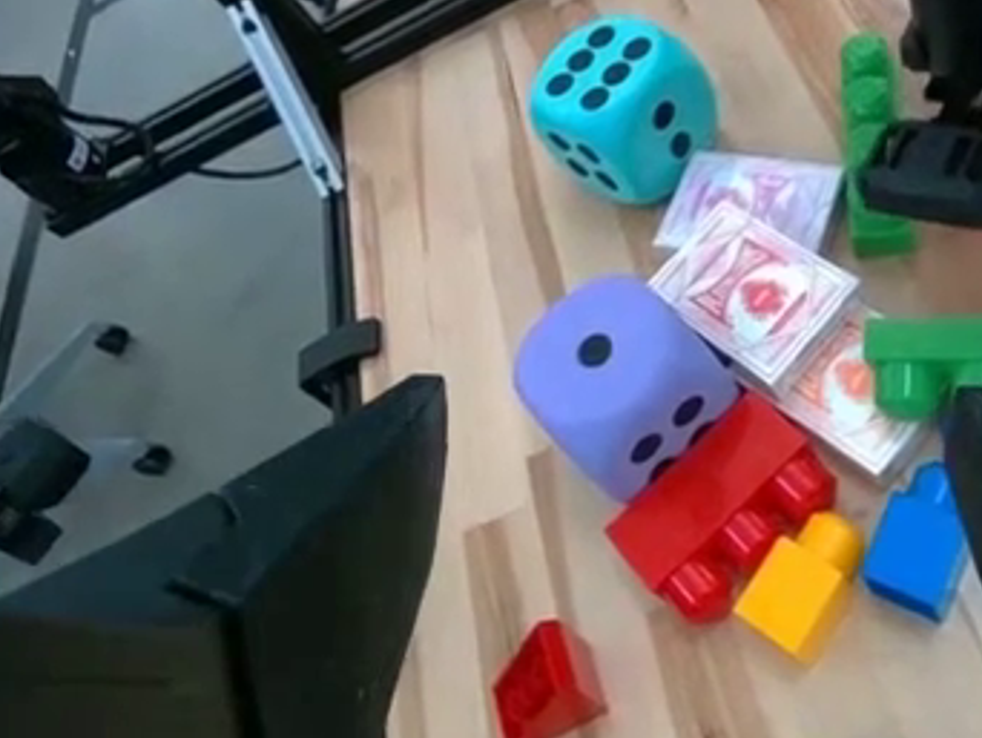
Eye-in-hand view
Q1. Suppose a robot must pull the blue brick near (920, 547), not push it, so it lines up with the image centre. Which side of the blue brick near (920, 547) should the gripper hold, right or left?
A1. left

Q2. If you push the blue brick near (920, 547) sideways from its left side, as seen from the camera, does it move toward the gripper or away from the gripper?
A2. away from the gripper

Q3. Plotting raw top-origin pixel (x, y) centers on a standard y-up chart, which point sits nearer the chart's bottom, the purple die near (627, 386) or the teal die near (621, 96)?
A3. the teal die

